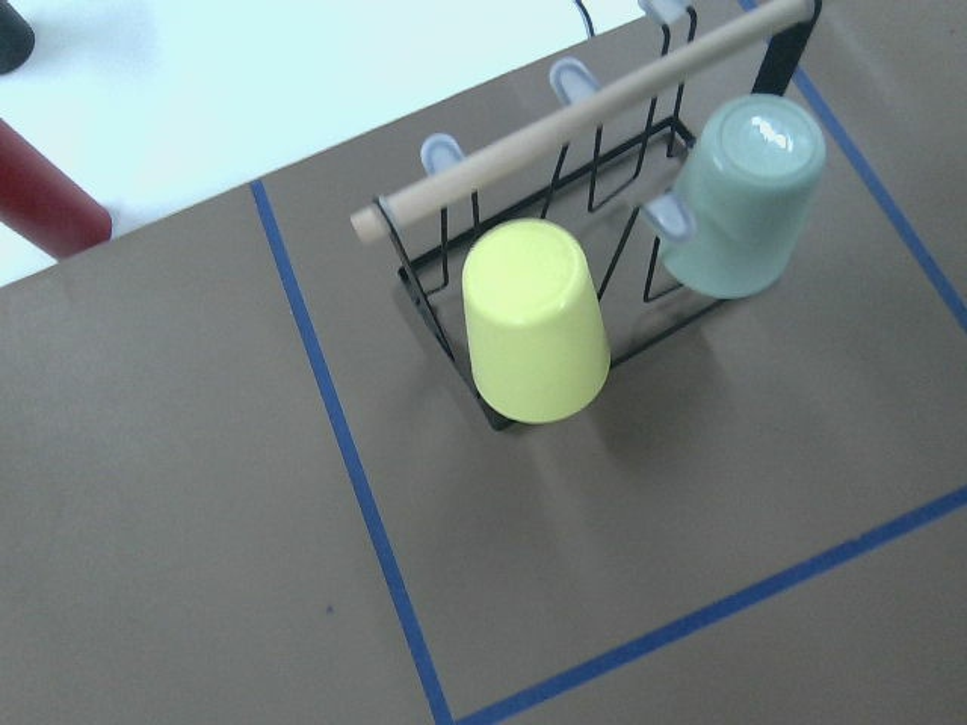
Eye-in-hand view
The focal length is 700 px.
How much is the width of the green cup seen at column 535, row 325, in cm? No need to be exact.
6
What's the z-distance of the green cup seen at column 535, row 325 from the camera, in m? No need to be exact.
0.31
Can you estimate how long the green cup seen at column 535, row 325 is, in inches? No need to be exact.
4
